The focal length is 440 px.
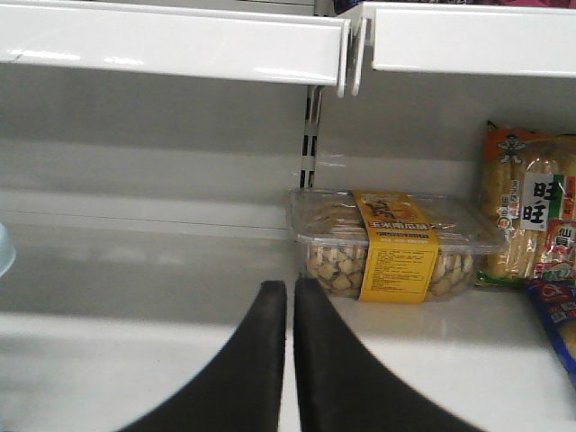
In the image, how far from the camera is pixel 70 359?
0.406m

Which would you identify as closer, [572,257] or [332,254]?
[332,254]

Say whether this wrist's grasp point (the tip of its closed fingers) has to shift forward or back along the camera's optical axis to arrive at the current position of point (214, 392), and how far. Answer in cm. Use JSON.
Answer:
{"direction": "back", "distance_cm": 5.3}

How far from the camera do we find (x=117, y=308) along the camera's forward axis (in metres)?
0.478

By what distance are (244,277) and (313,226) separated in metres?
0.119

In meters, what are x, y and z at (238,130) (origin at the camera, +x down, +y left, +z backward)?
(-0.095, 0.066, -0.587)

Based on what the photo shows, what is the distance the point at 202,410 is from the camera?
6.2 cm

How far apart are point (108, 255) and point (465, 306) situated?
445mm

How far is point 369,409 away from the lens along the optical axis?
0.063 m

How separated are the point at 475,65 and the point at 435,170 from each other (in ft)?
1.373

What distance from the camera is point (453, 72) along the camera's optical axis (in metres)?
0.201

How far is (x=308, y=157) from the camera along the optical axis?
23.59 inches

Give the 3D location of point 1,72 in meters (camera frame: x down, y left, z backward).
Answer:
(-0.164, 0.363, -0.567)

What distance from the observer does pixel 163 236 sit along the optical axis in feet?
2.055

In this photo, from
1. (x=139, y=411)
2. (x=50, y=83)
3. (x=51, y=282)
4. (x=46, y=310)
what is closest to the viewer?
(x=139, y=411)

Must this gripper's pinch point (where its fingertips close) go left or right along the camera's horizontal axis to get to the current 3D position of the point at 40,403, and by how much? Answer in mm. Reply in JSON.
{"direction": "left", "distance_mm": 199}

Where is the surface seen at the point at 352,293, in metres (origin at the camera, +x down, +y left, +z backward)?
(0.105, -0.074, -0.506)

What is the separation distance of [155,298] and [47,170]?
0.854ft

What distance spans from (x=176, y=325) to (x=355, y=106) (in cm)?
34.1

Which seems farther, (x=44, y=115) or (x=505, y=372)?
(x=44, y=115)

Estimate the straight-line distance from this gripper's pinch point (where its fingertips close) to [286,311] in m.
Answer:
0.362

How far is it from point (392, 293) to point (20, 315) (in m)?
0.394

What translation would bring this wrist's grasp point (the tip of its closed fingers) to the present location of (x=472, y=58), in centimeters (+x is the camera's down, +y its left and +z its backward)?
(-9.4, -8.2, -7.8)

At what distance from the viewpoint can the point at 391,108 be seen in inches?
22.62

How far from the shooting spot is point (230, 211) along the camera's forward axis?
0.628 meters

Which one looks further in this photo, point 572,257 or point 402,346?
point 572,257

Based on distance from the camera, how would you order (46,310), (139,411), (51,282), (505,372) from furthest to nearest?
(51,282), (46,310), (505,372), (139,411)
